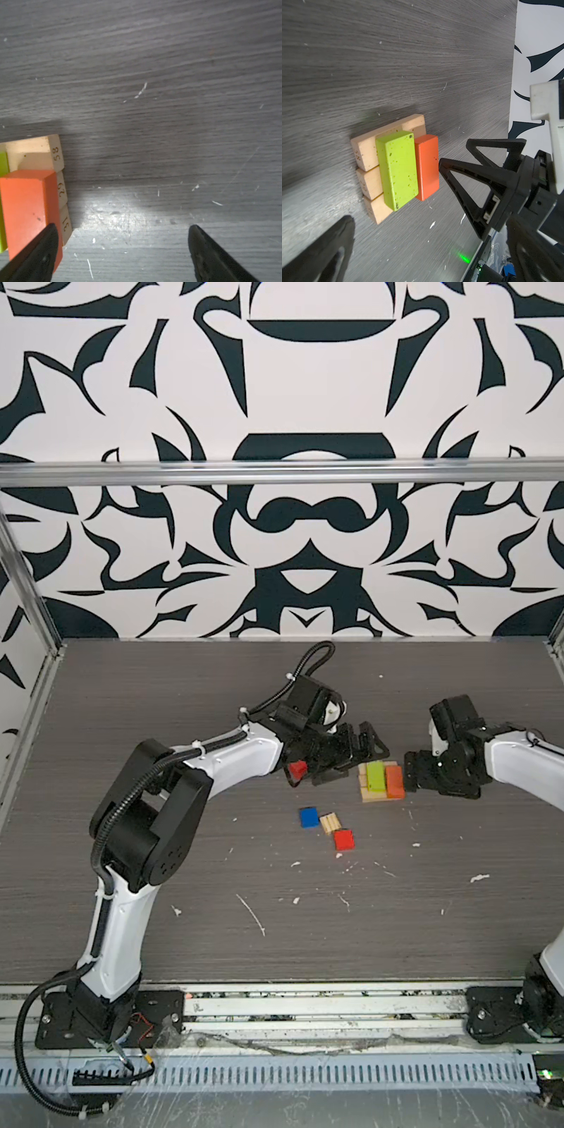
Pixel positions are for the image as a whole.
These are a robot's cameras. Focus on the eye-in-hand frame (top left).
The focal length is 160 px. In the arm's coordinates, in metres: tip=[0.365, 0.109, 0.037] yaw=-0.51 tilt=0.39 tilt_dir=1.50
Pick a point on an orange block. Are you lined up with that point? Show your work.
Orange block: at (24, 205)
Spot straight below the gripper: (128, 210)
Gap right in the image ≈ -0.056 m
Gap up in the image ≈ 0.016 m
Image right, in the arm's axes = (cos(yaw), sin(yaw)) = (cos(-0.51), sin(-0.51)) = (0.873, -0.488)
Image up, in the arm's axes = (-sin(yaw), cos(yaw)) = (0.488, 0.873)
Move = gap right × image right + gap up × image up = -0.056 × (0.873, -0.488) + 0.016 × (0.488, 0.873) = (-0.041, 0.041) m
New position = tip + move = (0.365, 0.109) + (-0.041, 0.041) = (0.324, 0.150) m
Length of the move = √((-0.041)² + 0.041²) = 0.058 m
Lined up (within 0.02 m)? 0.058 ≥ 0.02, so no
